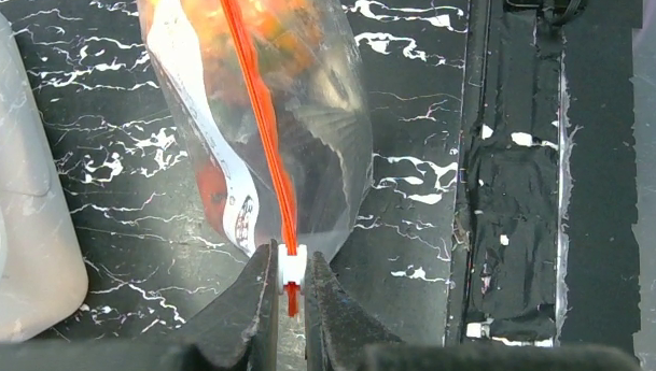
distant one of point x=641, y=313, point x=402, y=99: Point x=402, y=99.
how much farther point x=564, y=317 is than point x=475, y=356: 0.316 m.
line length point x=641, y=313 to point x=36, y=207: 0.464 m.
point x=612, y=342 depth (from camera): 0.341 m.
point x=494, y=66/point x=36, y=207 farther from lens: Point x=494, y=66.
